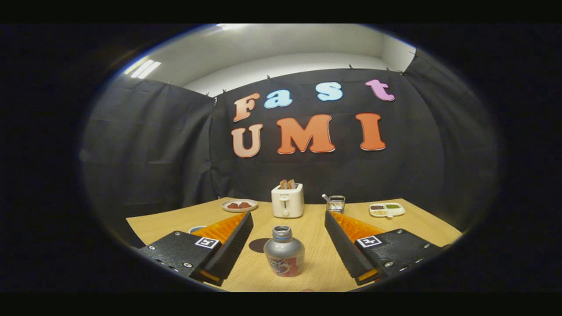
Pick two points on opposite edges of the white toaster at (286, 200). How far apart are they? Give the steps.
True size ~ 14.0 cm
Edges: (271, 202), (303, 199)
Apparent size = sqrt((303 - 271)**2 + (202 - 199)**2) = 32 px
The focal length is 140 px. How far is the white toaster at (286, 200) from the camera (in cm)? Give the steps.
Distance = focal length * true size / apparent size = 140 * 14.0 / 32 = 61.2 cm
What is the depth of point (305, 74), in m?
0.87
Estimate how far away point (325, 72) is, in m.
0.82
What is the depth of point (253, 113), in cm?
102.2
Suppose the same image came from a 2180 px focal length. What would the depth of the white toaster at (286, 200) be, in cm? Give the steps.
Distance = focal length * true size / apparent size = 2180 * 14.0 / 32 = 953.8 cm
